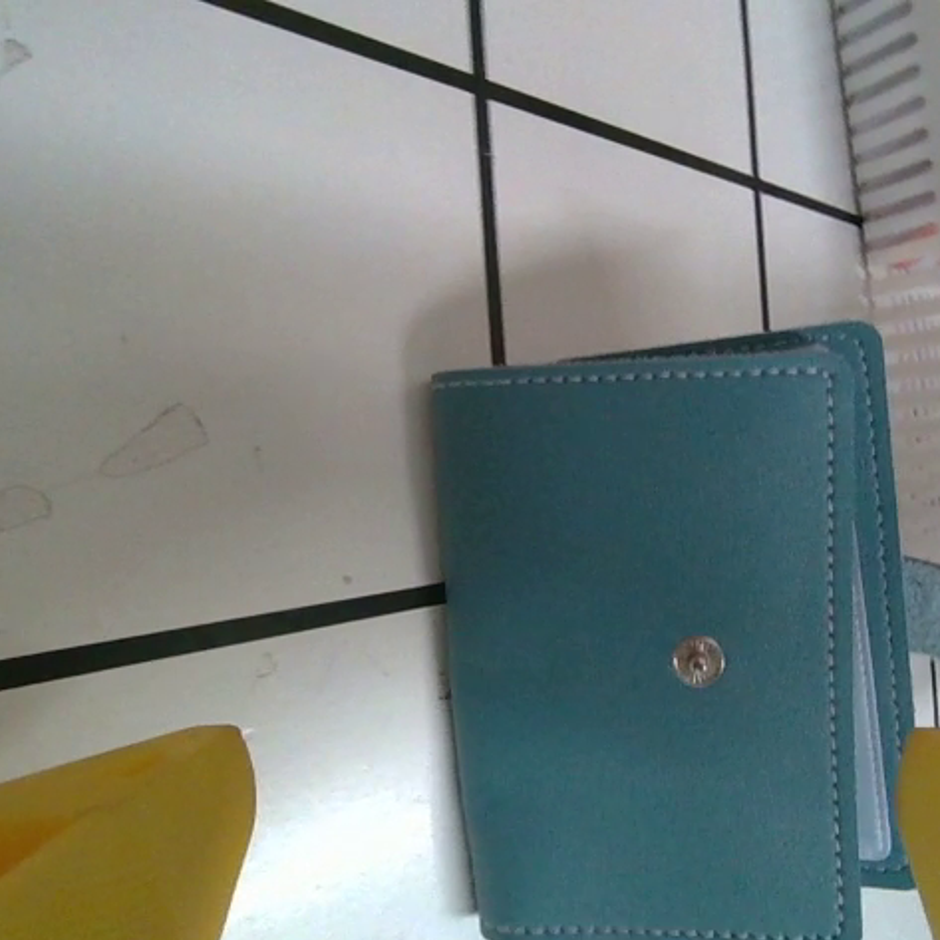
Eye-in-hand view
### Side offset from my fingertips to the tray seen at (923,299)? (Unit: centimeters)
right by 11.4 centimeters

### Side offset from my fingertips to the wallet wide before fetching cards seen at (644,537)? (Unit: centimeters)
right by 1.2 centimeters

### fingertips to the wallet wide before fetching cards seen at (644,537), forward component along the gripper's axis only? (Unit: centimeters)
4.5 centimeters

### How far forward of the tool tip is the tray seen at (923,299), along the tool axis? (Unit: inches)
7.2 inches

